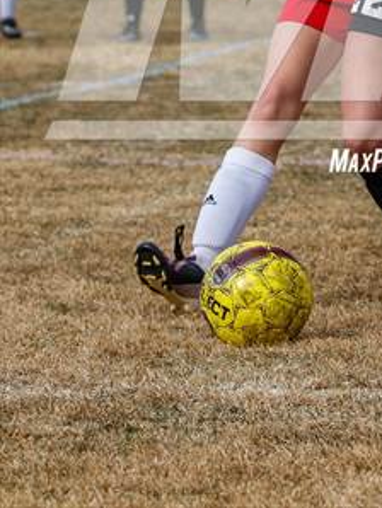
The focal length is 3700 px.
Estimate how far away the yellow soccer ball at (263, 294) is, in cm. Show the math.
Edges: (200, 295), (313, 295)
Real size ≈ 32.5 cm
Size in the image = 313 - 200 = 113 px
Depth = focal length × real size / size in the image = 3700 × 32.5 / 113 = 1064.2 cm
